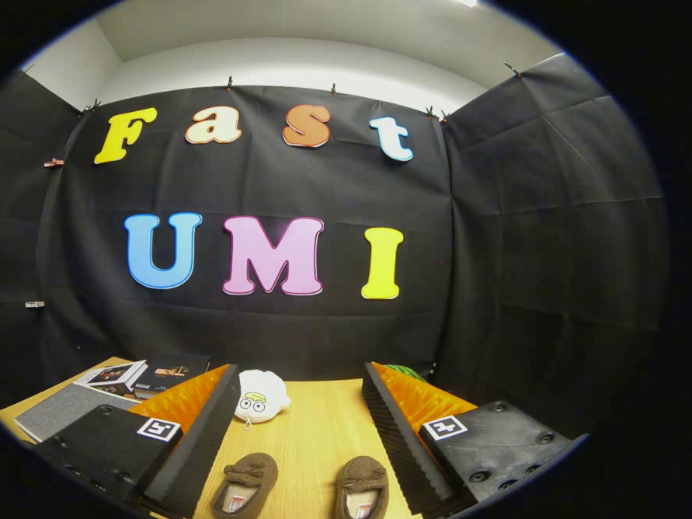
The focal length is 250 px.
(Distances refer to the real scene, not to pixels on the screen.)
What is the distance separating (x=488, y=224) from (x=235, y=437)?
1222mm

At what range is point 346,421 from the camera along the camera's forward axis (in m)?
0.522

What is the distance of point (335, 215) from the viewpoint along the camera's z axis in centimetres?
96.2

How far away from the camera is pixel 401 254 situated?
104.0cm

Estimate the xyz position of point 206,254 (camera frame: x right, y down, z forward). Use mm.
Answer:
(-491, -22, 812)

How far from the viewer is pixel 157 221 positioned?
75.8 cm

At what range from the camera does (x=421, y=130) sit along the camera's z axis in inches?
44.85

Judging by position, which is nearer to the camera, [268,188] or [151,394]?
[151,394]

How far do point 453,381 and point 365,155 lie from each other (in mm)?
1204

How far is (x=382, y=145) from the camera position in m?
1.054

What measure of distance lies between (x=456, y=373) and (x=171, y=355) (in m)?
1.123

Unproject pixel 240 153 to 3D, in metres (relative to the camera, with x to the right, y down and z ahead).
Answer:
(-0.395, -0.481, 0.854)

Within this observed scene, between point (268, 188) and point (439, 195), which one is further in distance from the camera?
point (439, 195)

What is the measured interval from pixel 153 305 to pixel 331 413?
2.493 ft

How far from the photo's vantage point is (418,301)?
1.057 m

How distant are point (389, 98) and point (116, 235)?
5.146 ft

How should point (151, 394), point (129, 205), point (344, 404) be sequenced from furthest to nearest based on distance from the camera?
point (129, 205)
point (344, 404)
point (151, 394)

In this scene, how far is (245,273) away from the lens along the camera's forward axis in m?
0.850

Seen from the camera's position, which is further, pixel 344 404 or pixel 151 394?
pixel 344 404

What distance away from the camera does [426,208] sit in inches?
43.27

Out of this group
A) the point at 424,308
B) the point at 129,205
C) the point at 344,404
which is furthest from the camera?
the point at 424,308

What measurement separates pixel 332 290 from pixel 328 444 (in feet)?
2.036

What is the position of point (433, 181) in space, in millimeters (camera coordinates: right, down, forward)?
(434, -425, 1130)
